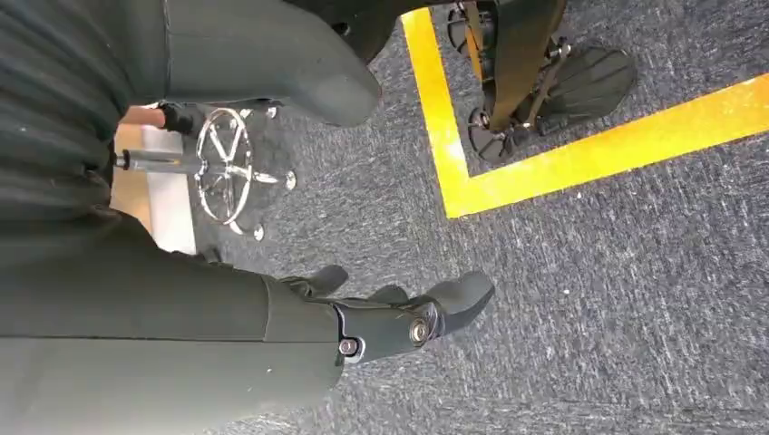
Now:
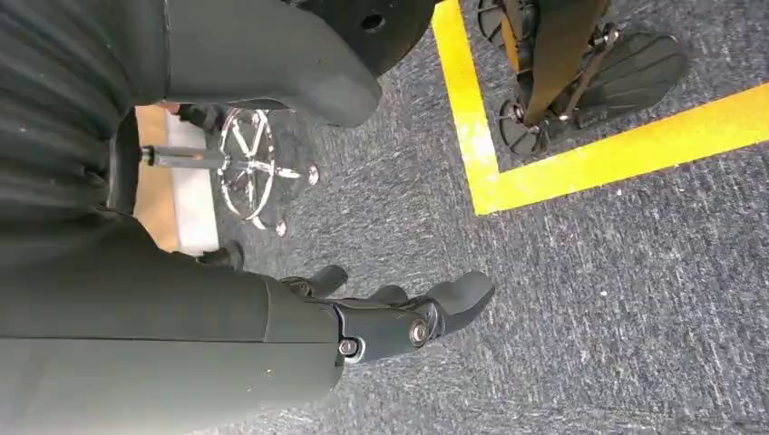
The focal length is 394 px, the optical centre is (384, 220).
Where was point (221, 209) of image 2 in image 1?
[198, 214]
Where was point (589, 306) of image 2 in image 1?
[554, 304]
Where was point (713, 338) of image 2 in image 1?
[663, 331]
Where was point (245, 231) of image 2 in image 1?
[222, 236]
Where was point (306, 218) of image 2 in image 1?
[283, 223]
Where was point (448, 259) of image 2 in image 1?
[421, 261]
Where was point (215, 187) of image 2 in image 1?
[192, 192]
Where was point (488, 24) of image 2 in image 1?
[457, 35]
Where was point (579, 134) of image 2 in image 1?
[542, 141]
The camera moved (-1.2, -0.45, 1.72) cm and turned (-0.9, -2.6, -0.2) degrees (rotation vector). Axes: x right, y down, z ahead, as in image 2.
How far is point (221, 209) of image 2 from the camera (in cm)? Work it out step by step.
In image 1: (198, 214)
Lens distortion: small
Without the rotation = (198, 214) rotated by (0.9, 2.6, 0.2) degrees = (219, 207)
Disparity in x = 219 - 221 = -2 px, too small to triangulate
Estimated depth ~ 121.3 cm
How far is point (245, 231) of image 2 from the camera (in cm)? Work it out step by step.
In image 1: (222, 236)
Lens distortion: small
Without the rotation = (222, 236) rotated by (0.9, 2.6, 0.2) degrees = (243, 229)
Disparity in x = 243 - 245 = -2 px, too small to triangulate
Estimated depth ~ 112.4 cm
